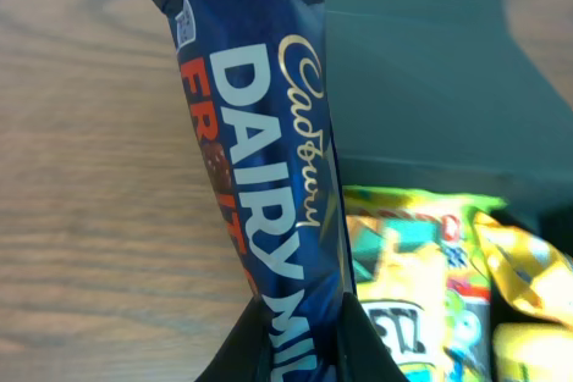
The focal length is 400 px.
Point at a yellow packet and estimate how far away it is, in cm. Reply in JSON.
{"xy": [540, 278], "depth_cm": 23.1}
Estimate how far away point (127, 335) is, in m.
0.245
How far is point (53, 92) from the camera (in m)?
0.288
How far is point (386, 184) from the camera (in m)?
0.248
